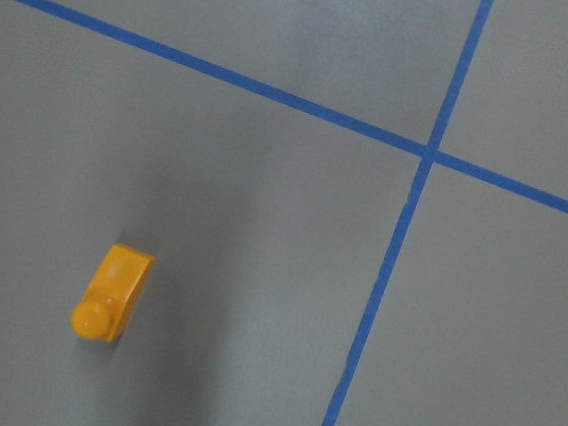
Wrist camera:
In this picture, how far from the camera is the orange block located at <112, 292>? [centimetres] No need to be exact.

Maybe 36 cm.

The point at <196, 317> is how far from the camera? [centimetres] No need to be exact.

Its depth is about 39 cm.

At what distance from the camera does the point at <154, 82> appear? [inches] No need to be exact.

15 in from the camera.

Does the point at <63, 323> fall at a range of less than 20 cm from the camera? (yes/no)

no

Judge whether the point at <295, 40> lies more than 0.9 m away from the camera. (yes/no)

no

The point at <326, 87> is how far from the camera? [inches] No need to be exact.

Estimated at 15 in.

